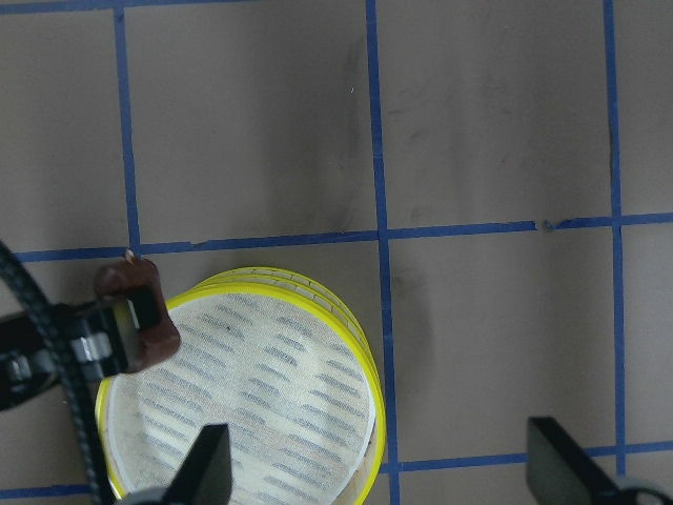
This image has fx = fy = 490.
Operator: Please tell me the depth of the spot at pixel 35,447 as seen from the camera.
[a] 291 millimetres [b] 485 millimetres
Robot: b
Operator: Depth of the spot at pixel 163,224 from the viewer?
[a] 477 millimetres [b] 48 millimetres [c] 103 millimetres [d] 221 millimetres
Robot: a
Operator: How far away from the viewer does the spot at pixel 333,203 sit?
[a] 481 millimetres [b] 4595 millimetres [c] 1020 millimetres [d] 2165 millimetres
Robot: a
